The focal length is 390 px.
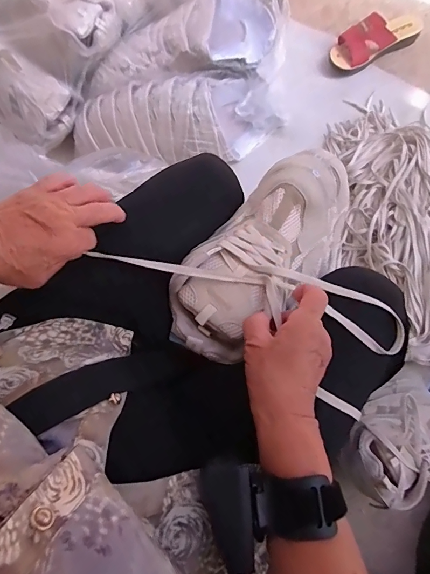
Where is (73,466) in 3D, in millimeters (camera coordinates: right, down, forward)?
(-73, 92, 198)

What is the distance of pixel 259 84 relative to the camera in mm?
833

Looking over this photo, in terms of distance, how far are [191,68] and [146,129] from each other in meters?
0.150

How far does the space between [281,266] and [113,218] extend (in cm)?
16.9

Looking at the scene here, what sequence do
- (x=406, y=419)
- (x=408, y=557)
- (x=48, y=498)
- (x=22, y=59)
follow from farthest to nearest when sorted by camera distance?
(x=22, y=59) → (x=408, y=557) → (x=406, y=419) → (x=48, y=498)

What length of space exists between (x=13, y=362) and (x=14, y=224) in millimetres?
109

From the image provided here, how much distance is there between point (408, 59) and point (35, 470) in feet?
3.672

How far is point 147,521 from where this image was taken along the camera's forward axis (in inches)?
10.03

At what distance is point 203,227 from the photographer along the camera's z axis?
0.425 meters

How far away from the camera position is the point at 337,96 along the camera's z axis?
2.967ft

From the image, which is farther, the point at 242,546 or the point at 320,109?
the point at 320,109

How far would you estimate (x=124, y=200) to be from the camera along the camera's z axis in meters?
0.423

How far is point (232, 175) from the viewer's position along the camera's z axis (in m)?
0.448

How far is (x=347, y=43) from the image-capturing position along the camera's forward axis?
89.2cm

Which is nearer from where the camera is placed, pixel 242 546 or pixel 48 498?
pixel 48 498

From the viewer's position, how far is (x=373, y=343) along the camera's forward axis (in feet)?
1.229

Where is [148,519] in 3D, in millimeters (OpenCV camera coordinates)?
(-44, 154, 255)

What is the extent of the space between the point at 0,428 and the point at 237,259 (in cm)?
24.9

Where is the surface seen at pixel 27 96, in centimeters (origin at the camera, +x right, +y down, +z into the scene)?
(-38.8, -39.5, 79.8)

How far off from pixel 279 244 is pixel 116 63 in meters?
0.645

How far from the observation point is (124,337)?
1.254ft

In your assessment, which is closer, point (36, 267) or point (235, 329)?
point (36, 267)

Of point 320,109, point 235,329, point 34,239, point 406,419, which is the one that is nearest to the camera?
point 34,239
